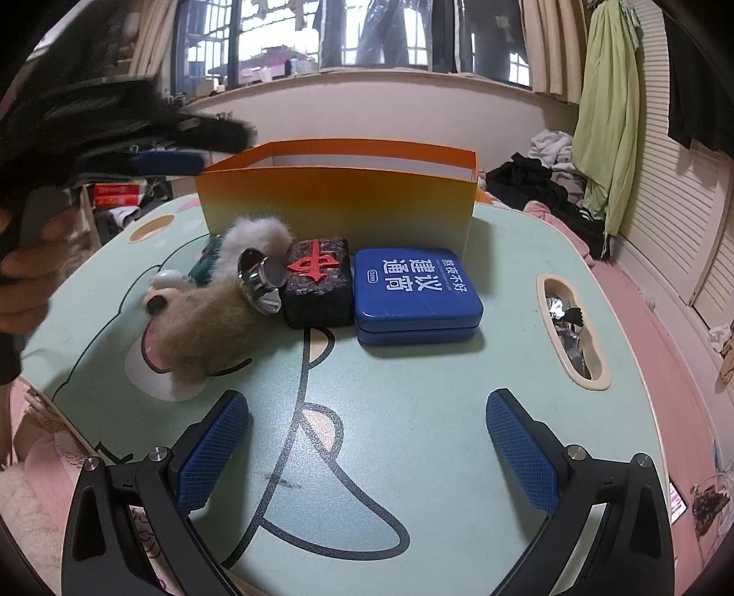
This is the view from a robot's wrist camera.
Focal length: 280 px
How far does the camera sit from point (178, 451)?
a: 21.1 centimetres
b: 12.0 centimetres
c: 37.0 centimetres
d: 6.9 centimetres
d
I need to know which of point (363, 488) and point (370, 205) is farther from the camera.
a: point (370, 205)
b: point (363, 488)
a
does point (469, 489) exceed 24 centimetres in distance from the camera
a: No
b: Yes
a
How far back from the lens is point (471, 539)?
a: 3.9 centimetres
b: 36.5 centimetres
c: 8.3 centimetres
d: 17.3 centimetres
c
How far from point (370, 205) is point (437, 519)?
a: 18.5 centimetres
b: 32.5 centimetres
a
